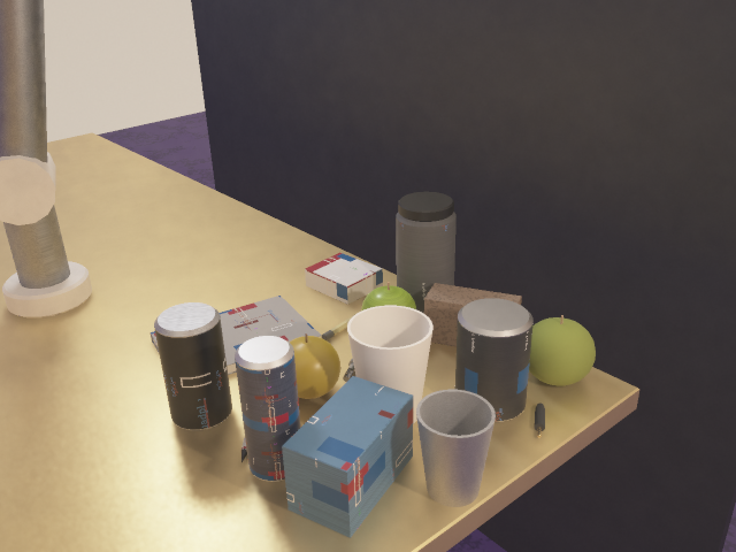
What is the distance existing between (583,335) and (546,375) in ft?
0.189

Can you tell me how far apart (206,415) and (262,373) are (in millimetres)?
154

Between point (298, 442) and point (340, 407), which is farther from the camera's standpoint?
point (340, 407)

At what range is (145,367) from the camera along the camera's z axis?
84.5 centimetres

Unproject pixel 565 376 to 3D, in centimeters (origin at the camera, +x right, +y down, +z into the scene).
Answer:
(20.7, 10.6, 76.4)

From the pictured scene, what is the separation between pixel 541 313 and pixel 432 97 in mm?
453

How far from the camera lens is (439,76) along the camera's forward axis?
1329mm

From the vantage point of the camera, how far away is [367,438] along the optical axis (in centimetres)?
60.8

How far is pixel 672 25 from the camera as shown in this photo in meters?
0.987

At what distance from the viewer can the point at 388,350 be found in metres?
0.673

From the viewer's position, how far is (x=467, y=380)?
0.728 m

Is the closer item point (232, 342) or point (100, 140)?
point (232, 342)

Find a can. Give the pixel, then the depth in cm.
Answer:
(267, 403), 62.2 cm

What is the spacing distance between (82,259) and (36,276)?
7.00 inches

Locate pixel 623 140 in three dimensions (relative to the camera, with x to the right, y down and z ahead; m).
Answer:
(0.383, -0.203, 1.094)

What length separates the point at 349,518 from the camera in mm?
595

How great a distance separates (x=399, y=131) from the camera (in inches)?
57.43

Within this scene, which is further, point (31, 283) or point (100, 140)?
point (100, 140)

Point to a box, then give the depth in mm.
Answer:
(349, 454), 590 mm
